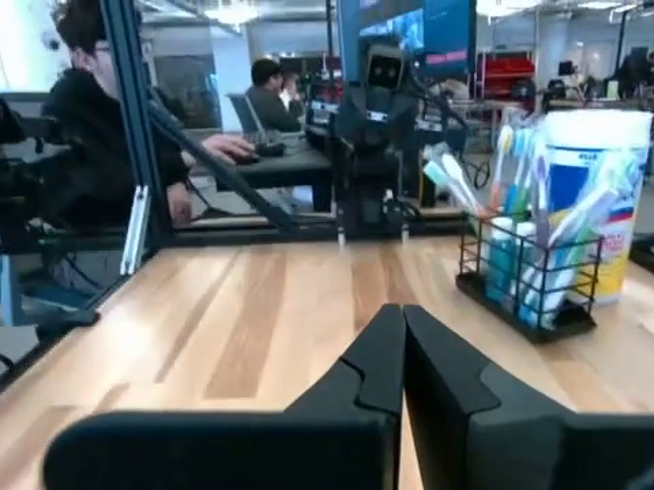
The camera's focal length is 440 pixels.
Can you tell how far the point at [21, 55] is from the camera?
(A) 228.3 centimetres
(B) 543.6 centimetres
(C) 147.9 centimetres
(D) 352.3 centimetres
D
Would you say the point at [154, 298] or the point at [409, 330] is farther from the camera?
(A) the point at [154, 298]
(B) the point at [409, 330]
A
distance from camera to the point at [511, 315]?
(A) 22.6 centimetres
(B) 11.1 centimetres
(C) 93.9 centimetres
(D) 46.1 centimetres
D
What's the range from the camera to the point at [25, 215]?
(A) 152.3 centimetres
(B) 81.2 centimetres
B
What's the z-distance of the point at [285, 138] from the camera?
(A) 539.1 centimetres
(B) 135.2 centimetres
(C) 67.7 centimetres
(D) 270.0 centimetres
B
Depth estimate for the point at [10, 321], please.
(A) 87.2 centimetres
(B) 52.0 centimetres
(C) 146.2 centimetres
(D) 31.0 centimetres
B
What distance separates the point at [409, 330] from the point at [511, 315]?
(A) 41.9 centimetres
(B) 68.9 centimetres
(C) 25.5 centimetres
A
